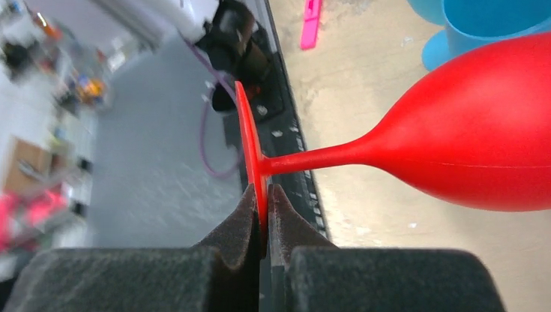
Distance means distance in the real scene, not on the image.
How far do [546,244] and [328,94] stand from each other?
305mm

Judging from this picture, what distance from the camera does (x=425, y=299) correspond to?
31mm

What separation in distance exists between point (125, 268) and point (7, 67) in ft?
5.683

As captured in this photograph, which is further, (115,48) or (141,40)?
(115,48)

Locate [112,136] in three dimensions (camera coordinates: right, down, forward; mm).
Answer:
(-379, -44, 743)

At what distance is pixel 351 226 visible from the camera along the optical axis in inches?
15.70

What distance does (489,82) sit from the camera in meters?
0.125

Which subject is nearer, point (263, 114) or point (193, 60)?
point (263, 114)

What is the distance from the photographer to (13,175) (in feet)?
6.888

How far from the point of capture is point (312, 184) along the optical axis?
1.452 feet

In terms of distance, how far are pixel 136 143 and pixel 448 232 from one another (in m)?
0.592

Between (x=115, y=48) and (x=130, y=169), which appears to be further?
(x=115, y=48)

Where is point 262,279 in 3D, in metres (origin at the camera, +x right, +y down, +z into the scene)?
(-0.003, 0.029, 0.077)

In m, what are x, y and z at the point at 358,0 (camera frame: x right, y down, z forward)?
(0.134, -0.252, 0.527)

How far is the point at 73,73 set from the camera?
108.3cm

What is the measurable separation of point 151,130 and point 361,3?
0.466 metres

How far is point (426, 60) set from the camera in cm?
42.6

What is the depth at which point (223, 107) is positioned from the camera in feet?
1.891

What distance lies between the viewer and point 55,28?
130.3 centimetres

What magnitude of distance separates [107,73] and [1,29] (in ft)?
2.539

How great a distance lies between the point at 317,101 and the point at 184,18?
0.219m

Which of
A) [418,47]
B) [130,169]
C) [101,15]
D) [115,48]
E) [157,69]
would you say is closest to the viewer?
[418,47]

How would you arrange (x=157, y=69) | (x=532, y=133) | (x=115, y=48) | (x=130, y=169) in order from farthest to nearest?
(x=115, y=48) > (x=157, y=69) > (x=130, y=169) > (x=532, y=133)
